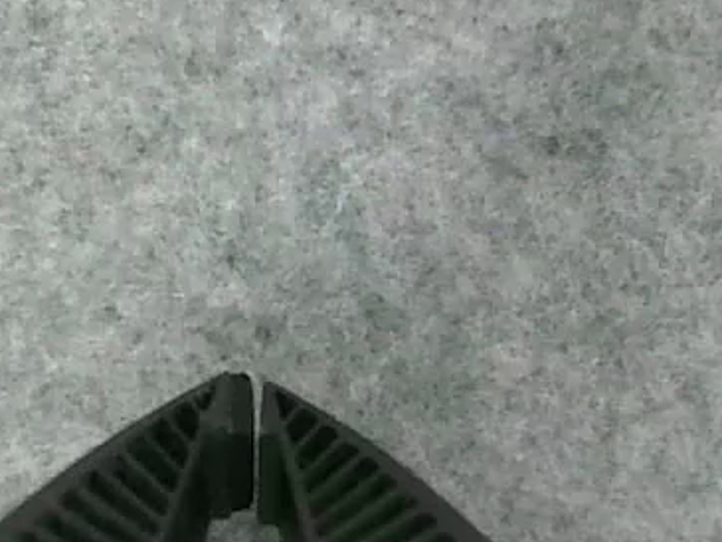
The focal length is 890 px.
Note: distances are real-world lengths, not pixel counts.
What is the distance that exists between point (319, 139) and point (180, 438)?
6.7 centimetres

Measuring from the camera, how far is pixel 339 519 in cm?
10.3

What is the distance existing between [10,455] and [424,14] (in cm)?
10.9

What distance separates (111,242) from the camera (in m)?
0.159

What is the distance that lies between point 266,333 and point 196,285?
0.015 m

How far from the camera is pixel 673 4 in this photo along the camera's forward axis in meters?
0.168

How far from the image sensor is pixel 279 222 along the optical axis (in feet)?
0.528

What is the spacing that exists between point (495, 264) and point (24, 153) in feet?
0.287

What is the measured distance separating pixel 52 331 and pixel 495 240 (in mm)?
81

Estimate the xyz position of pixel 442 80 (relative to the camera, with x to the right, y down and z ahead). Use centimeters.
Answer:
(1.5, -3.5, 16.5)

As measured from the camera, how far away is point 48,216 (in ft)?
0.520

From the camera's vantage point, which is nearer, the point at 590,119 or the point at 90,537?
the point at 90,537

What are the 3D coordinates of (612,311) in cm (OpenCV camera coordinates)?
(4.5, 0.7, 16.1)

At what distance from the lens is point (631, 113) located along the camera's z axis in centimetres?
16.5

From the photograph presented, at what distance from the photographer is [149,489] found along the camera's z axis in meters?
0.107

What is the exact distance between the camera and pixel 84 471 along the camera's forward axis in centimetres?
10.4

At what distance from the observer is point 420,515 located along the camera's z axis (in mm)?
100

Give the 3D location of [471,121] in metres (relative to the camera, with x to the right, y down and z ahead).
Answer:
(0.020, -0.027, 0.164)

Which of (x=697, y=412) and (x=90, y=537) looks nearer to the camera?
(x=90, y=537)

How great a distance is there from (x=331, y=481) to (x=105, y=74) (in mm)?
93
